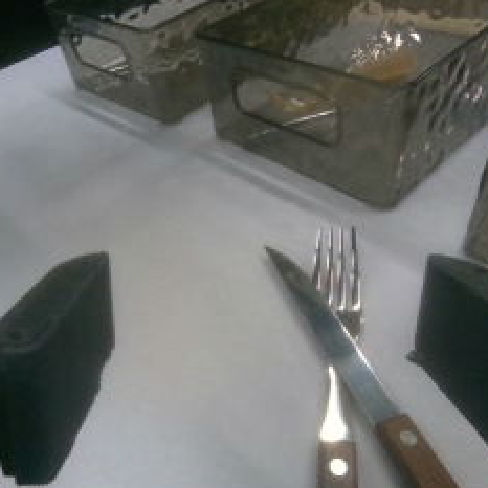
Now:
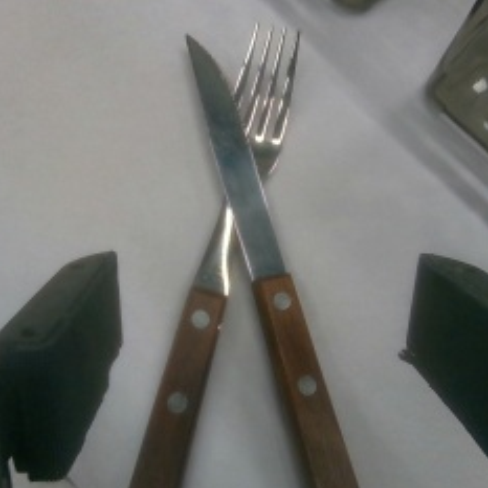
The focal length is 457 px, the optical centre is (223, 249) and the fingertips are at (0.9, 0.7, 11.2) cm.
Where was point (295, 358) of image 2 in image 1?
out of view
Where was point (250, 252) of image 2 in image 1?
[363, 400]
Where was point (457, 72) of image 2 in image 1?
[485, 233]
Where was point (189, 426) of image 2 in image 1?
out of view
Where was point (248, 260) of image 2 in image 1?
[363, 407]
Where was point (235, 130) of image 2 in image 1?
[321, 307]
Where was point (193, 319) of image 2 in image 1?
[331, 468]
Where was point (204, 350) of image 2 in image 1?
out of view
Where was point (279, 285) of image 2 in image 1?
[400, 424]
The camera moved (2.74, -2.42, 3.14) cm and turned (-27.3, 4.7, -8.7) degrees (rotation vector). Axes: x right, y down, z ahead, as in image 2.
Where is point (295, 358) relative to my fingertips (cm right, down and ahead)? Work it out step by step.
In image 1: out of view, so can't triangulate
Depth ≈ 14.3 cm
Right of the camera = (x - centre x) · depth / focal length = (295 - 223) · 14.3 / 457 = 2.3 cm
Down from the camera = (y - centre y) · depth / focal length = (358 - 249) · 14.3 / 457 = 3.4 cm
Offset = (right, down, depth) - fingertips = (2.3, 3.4, 14.3) - (0.9, 0.7, 11.2) = (1.4, 2.7, 3.1) cm
If I closed now, would that point be between the fingertips? no
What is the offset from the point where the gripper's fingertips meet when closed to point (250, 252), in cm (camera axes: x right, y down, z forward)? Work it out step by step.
In image 1: (363, 400)
Lens distortion: small
Without the rotation = (363, 400) rotated by (27.3, -4.7, 8.7) degrees = (310, 192)
Shift in x = 310 - 250 = 60 px
Pixels from centre = 310 - 223 = 87 px
Depth = (focal length · move right - pixels from centre · move ahead) / shift = (457 · 2.74 - 87 · 3.14) / 60 = (1252.18 - 273.18) / 60 = 979 / 60 = 16.3 cm
Right of the camera = (x - centre x) · depth / focal length = (250 - 223) · 16.3 / 457 = 1.0 cm
Down from the camera = (y - centre y) · depth / focal length = (252 - 249) · 16.3 / 457 = 0.1 cm
Offset = (right, down, depth) - fingertips = (1.0, 0.1, 16.3) - (0.9, 0.7, 11.2) = (0.1, -0.6, 5.1) cm
If I closed now, would that point be between the fingertips? no
